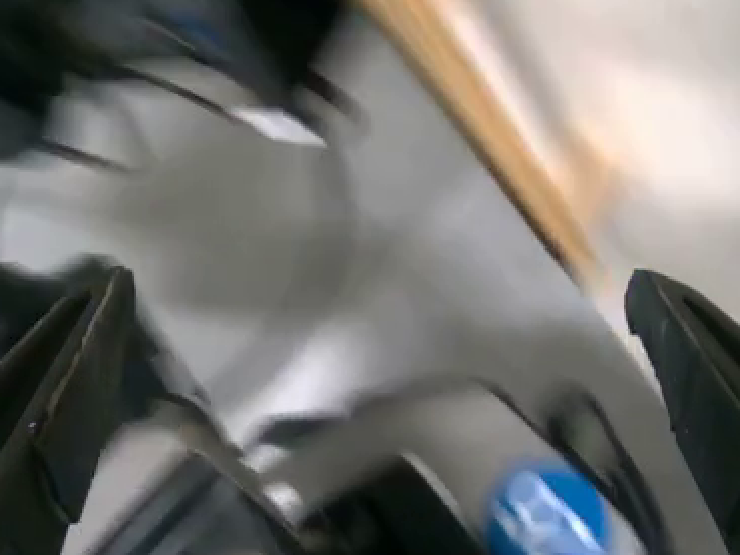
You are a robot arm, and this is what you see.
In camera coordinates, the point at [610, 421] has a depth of 72.9 centimetres.
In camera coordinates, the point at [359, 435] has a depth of 82.3 centimetres.
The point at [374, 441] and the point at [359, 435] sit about 2.2 centimetres from each other.
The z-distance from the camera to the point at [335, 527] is 78.4 centimetres.
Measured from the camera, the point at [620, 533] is 64.6 centimetres away.
